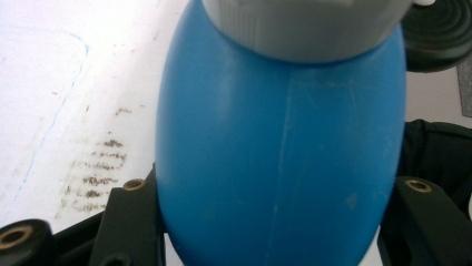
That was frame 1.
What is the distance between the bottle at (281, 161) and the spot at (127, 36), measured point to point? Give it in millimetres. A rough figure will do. 270 millimetres
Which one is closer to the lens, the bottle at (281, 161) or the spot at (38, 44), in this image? the bottle at (281, 161)
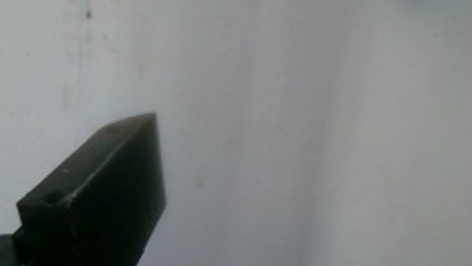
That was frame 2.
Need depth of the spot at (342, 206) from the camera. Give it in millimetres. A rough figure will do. 241 millimetres
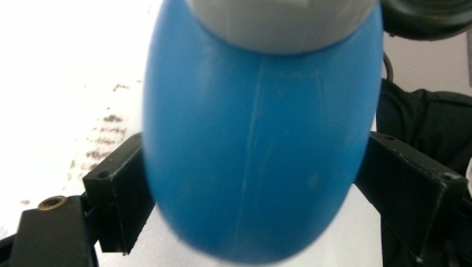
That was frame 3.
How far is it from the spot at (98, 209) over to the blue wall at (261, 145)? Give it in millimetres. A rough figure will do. 51 millimetres
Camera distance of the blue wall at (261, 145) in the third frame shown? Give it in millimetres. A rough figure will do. 74 millimetres
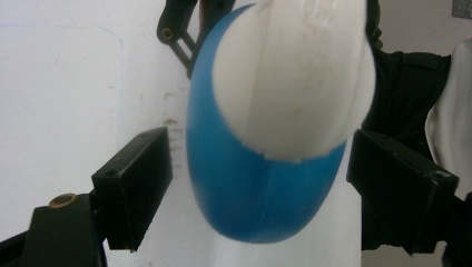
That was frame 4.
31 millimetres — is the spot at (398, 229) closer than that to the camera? no
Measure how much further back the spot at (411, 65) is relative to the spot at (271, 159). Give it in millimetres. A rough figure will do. 320 millimetres
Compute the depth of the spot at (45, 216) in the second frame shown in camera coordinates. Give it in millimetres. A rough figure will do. 70 millimetres
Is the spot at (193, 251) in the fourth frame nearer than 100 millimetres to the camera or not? no
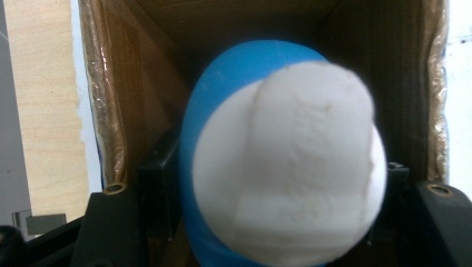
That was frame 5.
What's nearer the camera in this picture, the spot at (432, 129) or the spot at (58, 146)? the spot at (432, 129)
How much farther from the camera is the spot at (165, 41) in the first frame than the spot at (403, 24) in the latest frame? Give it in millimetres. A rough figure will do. 185 millimetres
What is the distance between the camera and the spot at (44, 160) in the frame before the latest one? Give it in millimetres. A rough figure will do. 287 millimetres
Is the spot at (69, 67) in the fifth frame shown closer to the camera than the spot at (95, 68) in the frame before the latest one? yes
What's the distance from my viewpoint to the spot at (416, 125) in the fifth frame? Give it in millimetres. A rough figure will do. 79 millimetres
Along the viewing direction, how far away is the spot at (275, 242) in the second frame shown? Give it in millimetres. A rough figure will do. 251 millimetres
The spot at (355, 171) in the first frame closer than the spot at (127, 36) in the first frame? yes
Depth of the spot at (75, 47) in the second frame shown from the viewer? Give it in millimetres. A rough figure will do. 259 millimetres
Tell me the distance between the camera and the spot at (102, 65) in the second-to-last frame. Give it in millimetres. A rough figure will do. 296 millimetres
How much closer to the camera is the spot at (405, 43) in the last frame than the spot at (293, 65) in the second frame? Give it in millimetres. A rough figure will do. 158 millimetres
